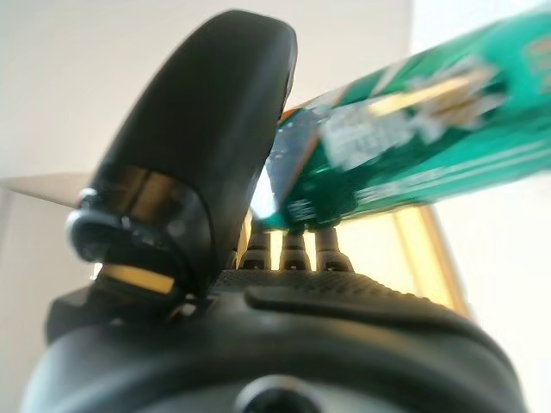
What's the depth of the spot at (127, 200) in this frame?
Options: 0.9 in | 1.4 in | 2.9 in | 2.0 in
2.0 in
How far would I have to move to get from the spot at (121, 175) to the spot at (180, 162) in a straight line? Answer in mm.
12 mm
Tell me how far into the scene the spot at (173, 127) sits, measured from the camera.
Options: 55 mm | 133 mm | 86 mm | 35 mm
55 mm
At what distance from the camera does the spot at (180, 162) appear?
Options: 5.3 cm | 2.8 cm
5.3 cm
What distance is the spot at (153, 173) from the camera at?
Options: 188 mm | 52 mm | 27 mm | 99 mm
52 mm
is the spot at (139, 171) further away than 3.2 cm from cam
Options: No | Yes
Yes
